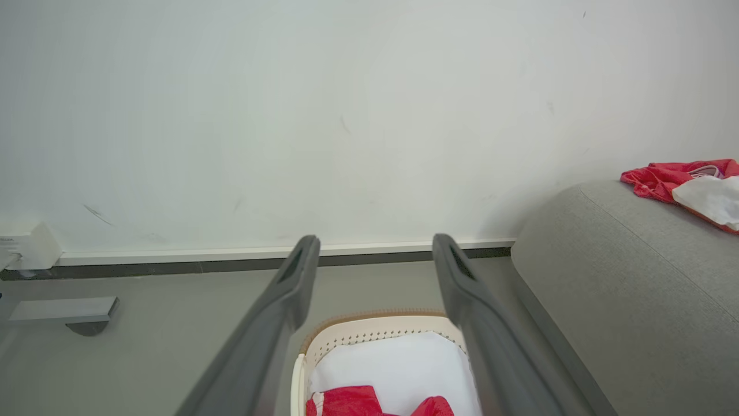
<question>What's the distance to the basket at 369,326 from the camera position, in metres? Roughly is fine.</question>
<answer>0.48 m</answer>
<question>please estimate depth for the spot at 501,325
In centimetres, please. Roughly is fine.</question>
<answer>7 cm</answer>
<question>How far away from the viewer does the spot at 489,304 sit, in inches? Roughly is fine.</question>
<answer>3 in</answer>
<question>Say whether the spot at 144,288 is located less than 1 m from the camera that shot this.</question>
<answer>yes</answer>
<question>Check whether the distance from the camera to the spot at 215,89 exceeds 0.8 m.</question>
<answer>no</answer>
